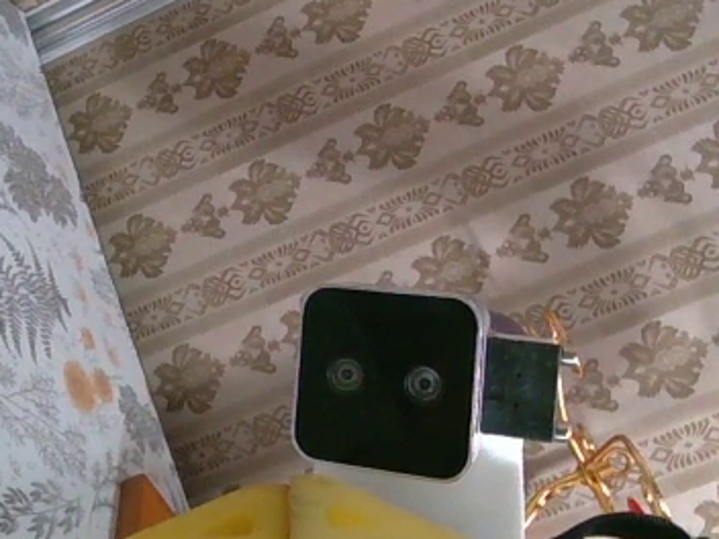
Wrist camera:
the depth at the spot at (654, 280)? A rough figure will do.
About 0.73 meters
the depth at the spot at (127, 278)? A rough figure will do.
About 0.78 meters
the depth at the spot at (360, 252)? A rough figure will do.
About 0.76 meters
